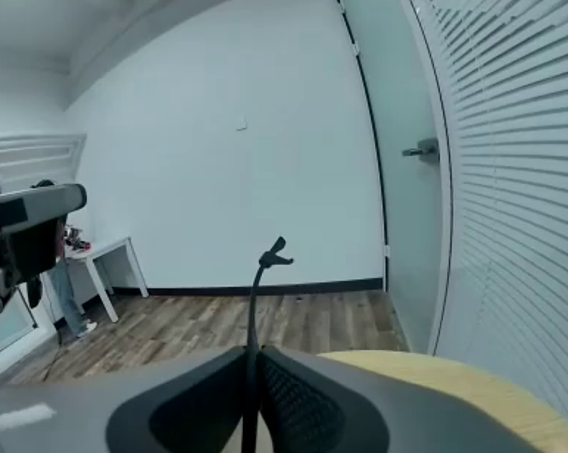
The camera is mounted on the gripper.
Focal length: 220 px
**Which has the lower depth value, the spot at pixel <412, 327> or the spot at pixel <389, 293>?**
The spot at pixel <412, 327>.

**Are the camera and the spot at pixel <303, 291> separated by more than 1 m?**
Yes.

**Check whether the distance from the camera to the spot at pixel <69, 371> is below 0.5 m.**
No.

**Camera-to-spot at pixel <421, 239> range (m)?**
Approximately 0.89 m.

**How far off is the spot at pixel <256, 250> from whoever took this picture (m)?**
1.82 m, roughly.

**distance from camera to the spot at pixel <303, 287> (m)?**
Looks like 1.81 m.

